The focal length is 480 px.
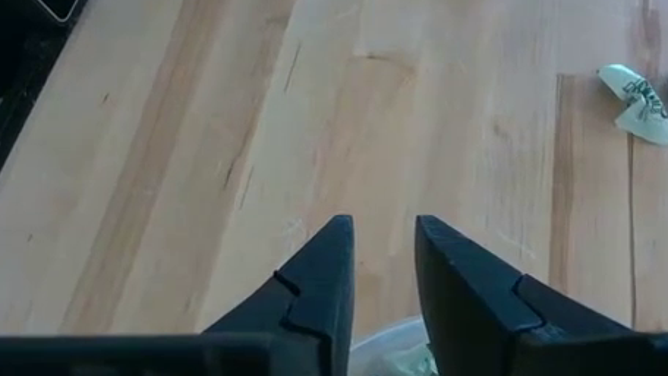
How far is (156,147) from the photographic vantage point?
286 millimetres

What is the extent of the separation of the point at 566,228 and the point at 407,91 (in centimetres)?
12.1

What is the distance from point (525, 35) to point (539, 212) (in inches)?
4.74

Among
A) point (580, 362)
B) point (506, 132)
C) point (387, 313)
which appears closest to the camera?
point (580, 362)

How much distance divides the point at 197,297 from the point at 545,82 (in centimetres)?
24.2

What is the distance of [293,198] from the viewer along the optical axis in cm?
27.3

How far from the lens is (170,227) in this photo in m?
0.27

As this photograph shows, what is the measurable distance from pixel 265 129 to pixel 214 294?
0.324ft

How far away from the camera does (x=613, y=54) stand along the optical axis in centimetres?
29.7

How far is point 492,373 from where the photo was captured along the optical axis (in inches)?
2.73

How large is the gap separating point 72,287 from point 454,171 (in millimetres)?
218

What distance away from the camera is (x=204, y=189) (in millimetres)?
276

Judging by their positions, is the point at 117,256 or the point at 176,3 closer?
the point at 117,256

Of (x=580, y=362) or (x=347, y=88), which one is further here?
(x=347, y=88)

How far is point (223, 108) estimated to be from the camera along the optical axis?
0.959 ft

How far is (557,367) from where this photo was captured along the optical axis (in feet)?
0.17

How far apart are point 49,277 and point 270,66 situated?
173 millimetres

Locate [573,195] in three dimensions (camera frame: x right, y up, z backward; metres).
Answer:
(0.137, -0.004, -0.268)

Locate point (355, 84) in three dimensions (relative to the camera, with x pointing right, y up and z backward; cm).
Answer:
(1.3, 6.5, -29.6)

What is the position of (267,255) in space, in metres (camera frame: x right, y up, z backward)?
(-0.036, -0.036, -0.263)

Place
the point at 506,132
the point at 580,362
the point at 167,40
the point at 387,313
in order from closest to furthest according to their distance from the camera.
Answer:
the point at 580,362
the point at 387,313
the point at 506,132
the point at 167,40

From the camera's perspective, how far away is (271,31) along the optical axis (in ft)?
1.02

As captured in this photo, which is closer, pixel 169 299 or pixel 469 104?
pixel 169 299
